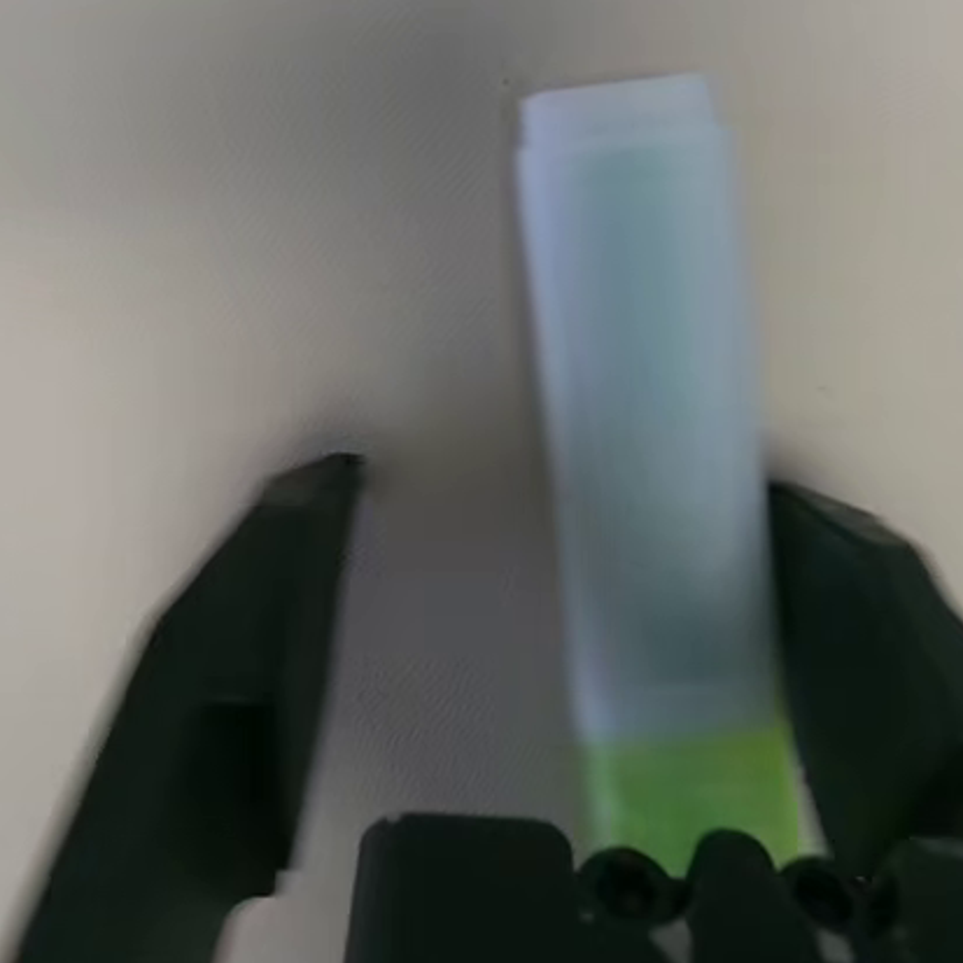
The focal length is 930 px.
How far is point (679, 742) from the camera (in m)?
0.106
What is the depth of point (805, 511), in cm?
10.6
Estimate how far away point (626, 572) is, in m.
0.107
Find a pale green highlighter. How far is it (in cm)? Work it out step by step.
Location: (630, 215)
Endpoints: (554, 486), (760, 465)
Apparent span = sqrt((760 - 554)^2 + (486 - 465)^2) = 207 px
Physical span: about 2.4 cm
Distance = focal length * physical span / apparent span = 930 * 2.4 / 207 = 10.8 cm
